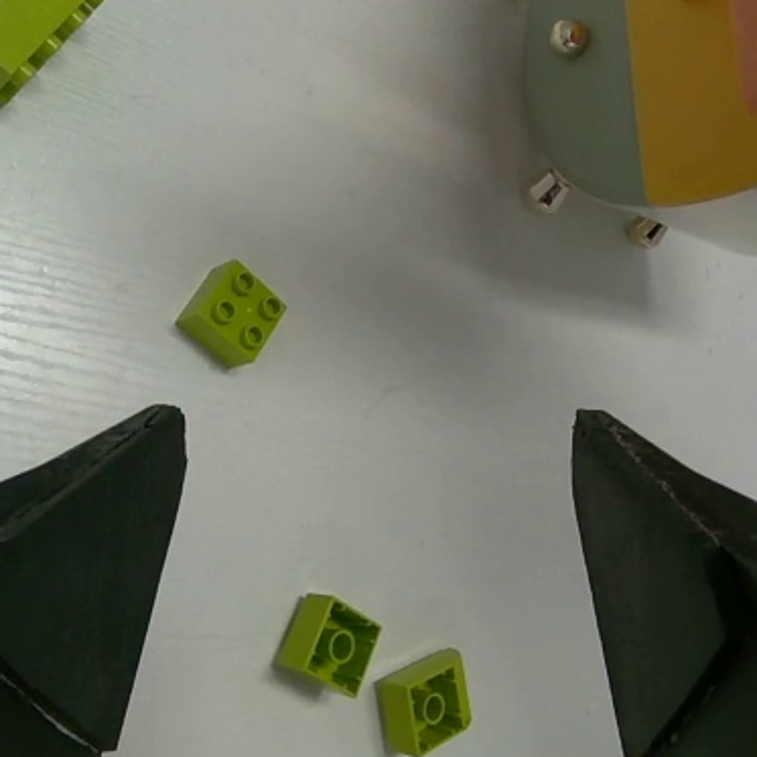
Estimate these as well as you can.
If the lime brick near (230, 317) tows the green brick near (5, 45) behind it, which way is the pair heading in the image, right or left? right
If a divider is placed between the lime brick near (230, 317) and the green brick near (5, 45), on which side of it in the image does the lime brick near (230, 317) end up, right or left? right
If fog creeps into the image from the top edge, which of the lime brick near (230, 317) or the green brick near (5, 45) is swallowed first? the green brick
